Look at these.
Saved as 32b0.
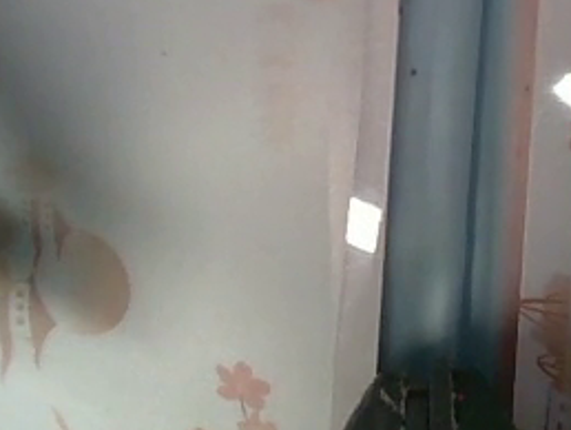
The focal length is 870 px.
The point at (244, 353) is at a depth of 0.098 m.
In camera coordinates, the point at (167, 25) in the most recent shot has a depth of 0.089 m.
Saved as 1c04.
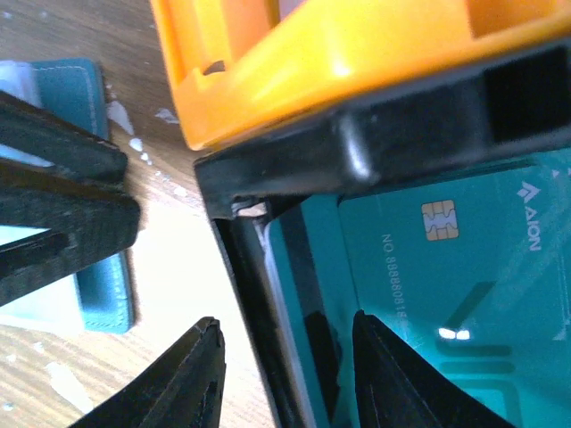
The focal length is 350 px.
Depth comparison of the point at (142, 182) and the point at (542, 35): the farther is the point at (142, 182).
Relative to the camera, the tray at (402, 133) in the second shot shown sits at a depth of 0.034 m.
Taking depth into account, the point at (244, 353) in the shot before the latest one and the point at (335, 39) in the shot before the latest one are 0.036 m apart.
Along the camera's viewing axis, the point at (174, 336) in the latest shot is 0.140 m out.
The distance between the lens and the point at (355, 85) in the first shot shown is 0.083 m.
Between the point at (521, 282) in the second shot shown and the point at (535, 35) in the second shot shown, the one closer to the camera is the point at (535, 35) in the second shot shown.
